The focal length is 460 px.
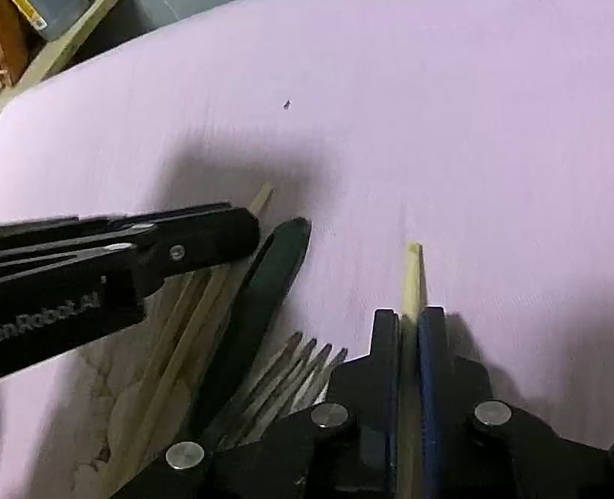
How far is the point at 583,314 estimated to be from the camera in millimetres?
98

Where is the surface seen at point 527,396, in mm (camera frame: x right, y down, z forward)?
(51, 37, 99)

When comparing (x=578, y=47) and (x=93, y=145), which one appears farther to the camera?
(x=93, y=145)

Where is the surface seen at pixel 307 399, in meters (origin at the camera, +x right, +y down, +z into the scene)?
(-0.001, 0.044, 0.131)

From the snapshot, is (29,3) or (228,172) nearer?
(228,172)

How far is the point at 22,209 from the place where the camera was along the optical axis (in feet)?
0.908

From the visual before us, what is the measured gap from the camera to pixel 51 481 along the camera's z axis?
6.83 inches

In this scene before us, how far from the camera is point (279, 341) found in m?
0.146

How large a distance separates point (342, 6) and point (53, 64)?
1.566 feet

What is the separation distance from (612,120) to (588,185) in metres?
0.024

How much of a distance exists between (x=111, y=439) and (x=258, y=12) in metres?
0.211

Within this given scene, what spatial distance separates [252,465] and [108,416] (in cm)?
12.7

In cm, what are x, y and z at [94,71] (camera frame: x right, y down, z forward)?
(-15.4, -11.7, 28.3)

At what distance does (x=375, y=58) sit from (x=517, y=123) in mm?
67

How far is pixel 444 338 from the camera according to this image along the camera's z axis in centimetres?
10.2

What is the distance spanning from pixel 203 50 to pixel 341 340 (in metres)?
0.178

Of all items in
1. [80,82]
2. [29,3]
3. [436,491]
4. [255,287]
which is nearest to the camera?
[436,491]

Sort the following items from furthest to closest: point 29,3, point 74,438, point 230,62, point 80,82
point 29,3, point 80,82, point 230,62, point 74,438

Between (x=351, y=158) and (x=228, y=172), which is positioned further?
(x=228, y=172)

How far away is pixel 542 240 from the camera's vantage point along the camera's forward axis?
112mm

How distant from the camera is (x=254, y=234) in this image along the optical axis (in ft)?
0.530

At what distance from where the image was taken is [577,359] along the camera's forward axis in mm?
95

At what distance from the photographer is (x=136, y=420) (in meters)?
0.161
